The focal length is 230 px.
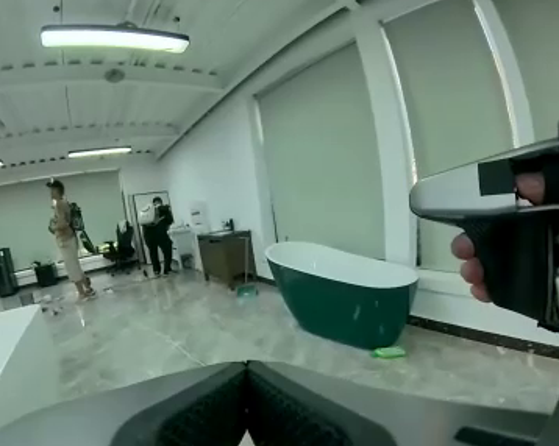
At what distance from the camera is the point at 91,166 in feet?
15.02

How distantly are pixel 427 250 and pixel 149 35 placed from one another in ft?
9.41

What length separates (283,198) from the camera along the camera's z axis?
302.1 centimetres

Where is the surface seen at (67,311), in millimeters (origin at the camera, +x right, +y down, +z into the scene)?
(-2990, 1218, 2436)

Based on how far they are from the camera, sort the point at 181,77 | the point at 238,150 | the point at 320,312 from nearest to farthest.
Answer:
the point at 320,312 → the point at 181,77 → the point at 238,150

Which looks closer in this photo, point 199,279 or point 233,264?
point 233,264

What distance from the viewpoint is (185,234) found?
14.773ft

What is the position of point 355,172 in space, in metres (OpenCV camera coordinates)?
(0.731, -0.492, 2.271)

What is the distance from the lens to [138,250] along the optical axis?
201.21 inches

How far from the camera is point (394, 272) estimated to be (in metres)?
1.79

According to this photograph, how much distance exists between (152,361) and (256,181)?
7.854 feet

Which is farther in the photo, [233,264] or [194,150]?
[194,150]

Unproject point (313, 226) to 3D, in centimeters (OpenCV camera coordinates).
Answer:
(38.8, 4.3, 274.7)

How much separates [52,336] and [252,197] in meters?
3.05

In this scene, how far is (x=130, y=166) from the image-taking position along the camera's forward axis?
5224 mm

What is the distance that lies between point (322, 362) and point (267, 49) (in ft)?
10.09

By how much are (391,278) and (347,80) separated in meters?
1.85

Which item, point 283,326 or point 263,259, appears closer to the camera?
point 283,326

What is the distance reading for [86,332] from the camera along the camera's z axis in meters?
1.89

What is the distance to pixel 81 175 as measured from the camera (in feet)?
14.86

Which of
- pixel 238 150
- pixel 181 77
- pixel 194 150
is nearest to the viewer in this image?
pixel 181 77

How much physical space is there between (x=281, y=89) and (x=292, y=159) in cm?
88.8

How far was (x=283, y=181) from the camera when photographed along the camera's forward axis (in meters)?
2.98
